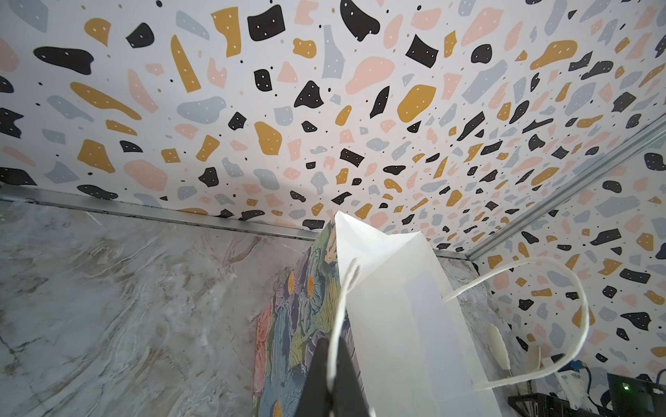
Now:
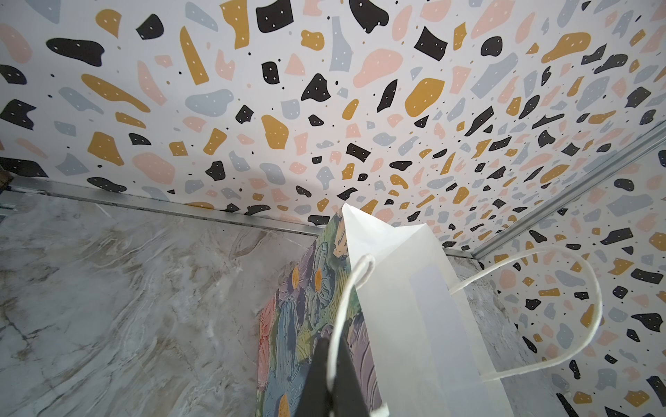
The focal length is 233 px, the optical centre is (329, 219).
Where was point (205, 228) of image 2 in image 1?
[198, 235]
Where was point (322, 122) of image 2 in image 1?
[315, 128]
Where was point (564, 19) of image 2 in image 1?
[551, 28]
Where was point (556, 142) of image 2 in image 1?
[545, 146]
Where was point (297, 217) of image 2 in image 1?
[292, 222]
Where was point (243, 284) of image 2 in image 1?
[237, 291]
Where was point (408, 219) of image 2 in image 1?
[402, 222]
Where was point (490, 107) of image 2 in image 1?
[481, 113]
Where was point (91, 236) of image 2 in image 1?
[81, 245]
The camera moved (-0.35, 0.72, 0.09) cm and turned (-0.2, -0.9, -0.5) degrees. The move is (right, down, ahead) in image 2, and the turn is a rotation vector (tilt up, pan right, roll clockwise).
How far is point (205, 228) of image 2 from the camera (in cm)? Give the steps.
Same point in image 1: (198, 235)
Lens distortion: small
Without the rotation = (198, 235) rotated by (0.2, 0.9, 0.5) degrees = (203, 233)
Parallax in y = 233 - 228 = 5 px, too small to triangulate
Depth by eye: about 42.9 cm
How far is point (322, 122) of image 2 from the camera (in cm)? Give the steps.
Same point in image 1: (315, 128)
Lens distortion: small, but non-square pixels can throw off triangulation
Depth by eye: about 38.8 cm
